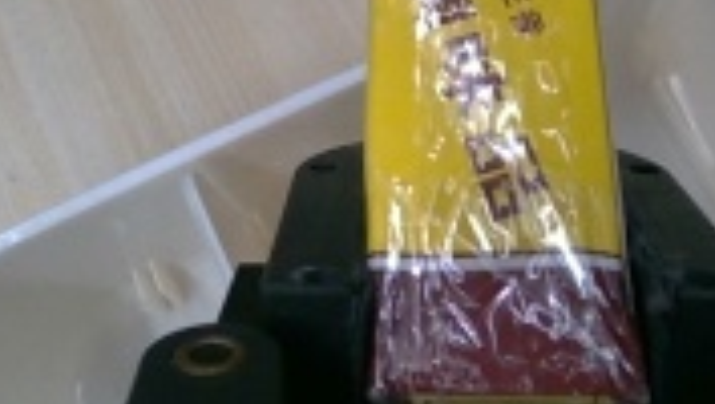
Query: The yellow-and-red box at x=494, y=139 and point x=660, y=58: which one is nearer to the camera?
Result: It's the yellow-and-red box at x=494, y=139.
